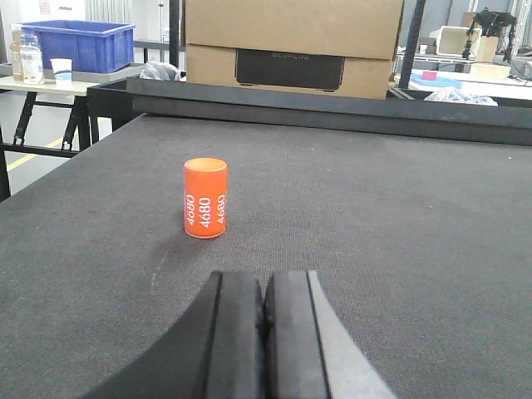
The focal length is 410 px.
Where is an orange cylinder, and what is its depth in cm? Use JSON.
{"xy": [204, 197], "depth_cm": 43.2}
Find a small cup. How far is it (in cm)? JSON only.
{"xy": [61, 68], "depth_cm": 145.2}
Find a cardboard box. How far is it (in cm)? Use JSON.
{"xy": [292, 42], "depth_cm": 91.1}
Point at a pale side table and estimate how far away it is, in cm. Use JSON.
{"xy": [49, 86], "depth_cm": 143.4}
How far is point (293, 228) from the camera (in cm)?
49.2
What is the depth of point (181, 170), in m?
0.644
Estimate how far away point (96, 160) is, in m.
0.673
